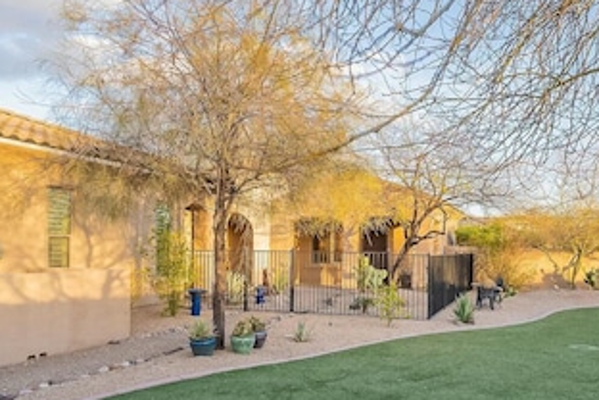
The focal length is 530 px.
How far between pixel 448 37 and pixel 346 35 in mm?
465

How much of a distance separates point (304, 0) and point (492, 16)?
861 millimetres

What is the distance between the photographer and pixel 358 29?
2374mm

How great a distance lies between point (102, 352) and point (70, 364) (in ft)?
2.98

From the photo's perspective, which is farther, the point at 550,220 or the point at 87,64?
the point at 550,220

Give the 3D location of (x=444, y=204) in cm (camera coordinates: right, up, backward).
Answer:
(527, -20, -1860)

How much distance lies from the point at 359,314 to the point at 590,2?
12.9 m

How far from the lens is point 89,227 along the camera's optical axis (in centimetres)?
1282

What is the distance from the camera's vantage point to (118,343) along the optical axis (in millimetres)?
10930

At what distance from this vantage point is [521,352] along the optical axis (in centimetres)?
892

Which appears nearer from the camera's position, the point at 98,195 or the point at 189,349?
the point at 189,349

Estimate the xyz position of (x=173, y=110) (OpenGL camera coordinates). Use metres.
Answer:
(-1.83, 1.31, -8.70)

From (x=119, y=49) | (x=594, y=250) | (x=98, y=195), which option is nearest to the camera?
(x=119, y=49)

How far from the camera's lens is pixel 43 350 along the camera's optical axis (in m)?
9.72

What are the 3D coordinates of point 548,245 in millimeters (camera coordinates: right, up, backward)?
(10831, -1954, -21710)

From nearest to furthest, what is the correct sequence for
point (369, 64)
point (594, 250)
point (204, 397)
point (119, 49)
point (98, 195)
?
1. point (369, 64)
2. point (204, 397)
3. point (119, 49)
4. point (98, 195)
5. point (594, 250)

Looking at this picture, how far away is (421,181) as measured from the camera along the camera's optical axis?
17.3 metres

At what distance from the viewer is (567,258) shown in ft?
71.8

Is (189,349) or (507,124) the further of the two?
(189,349)

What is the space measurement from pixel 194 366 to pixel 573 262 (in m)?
18.5

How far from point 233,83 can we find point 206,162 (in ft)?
5.49

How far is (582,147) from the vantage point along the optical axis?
272 cm

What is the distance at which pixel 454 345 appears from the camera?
9.79m
